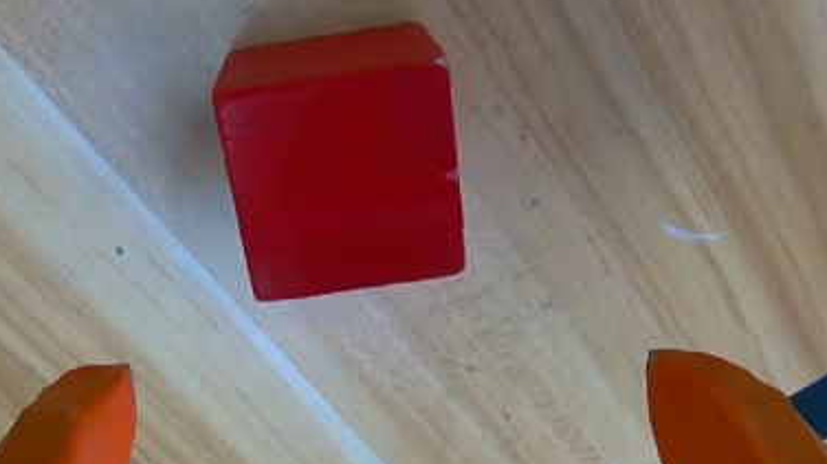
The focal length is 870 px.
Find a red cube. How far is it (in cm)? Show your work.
Position in the image: (337, 119)
Edges: (229, 179), (453, 145)
Span in pixels = sqrt((453 - 229)**2 + (179 - 145)**2) = 227 px
Real span ~ 3.9 cm
Distance from the camera = focal length * real span / span in pixels = 870 * 3.9 / 227 = 14.9 cm
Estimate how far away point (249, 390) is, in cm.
22.0
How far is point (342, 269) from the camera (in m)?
0.16
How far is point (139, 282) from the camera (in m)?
0.20
